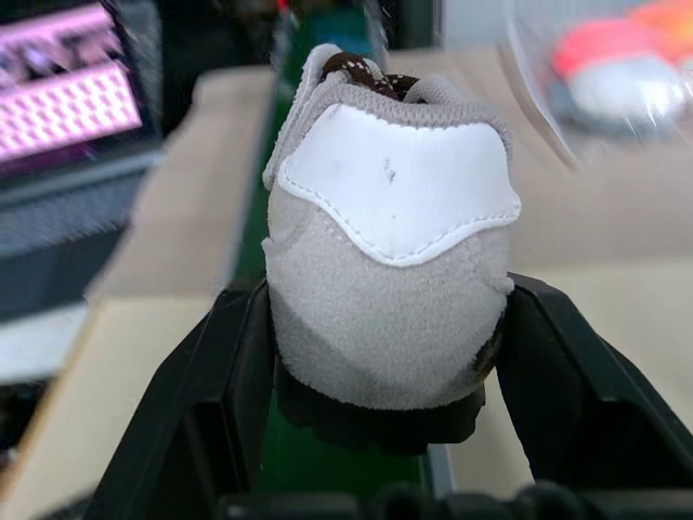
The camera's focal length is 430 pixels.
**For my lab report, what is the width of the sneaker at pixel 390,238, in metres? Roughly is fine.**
My estimate is 0.05 m.

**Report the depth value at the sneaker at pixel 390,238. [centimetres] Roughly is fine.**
Looks like 8 cm.

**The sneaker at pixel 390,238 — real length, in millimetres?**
My estimate is 84 mm.

